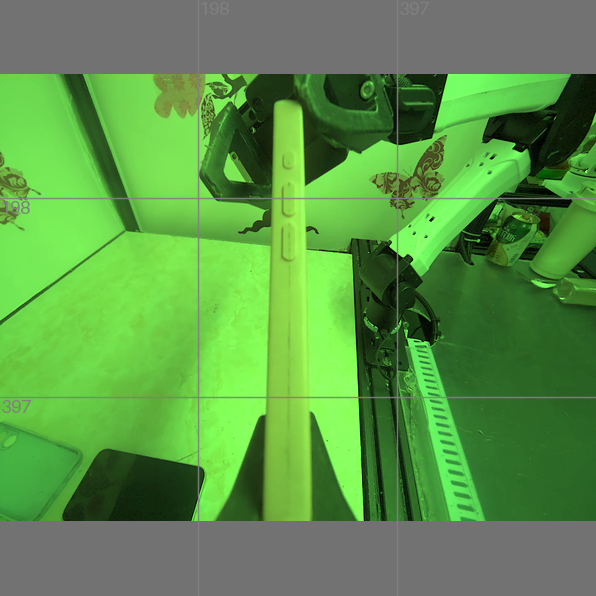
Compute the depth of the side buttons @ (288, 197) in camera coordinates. 3.0 inches.
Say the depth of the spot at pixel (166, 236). 28.8 inches.
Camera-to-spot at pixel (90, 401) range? 14.6 inches.
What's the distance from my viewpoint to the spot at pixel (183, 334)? 18.4 inches.
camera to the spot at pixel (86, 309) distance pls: 20.0 inches.
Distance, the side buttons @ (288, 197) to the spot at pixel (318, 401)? 14.3 inches.
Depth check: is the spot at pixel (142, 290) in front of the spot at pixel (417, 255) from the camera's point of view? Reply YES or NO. NO.
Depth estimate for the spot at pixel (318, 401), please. 15.4 inches.
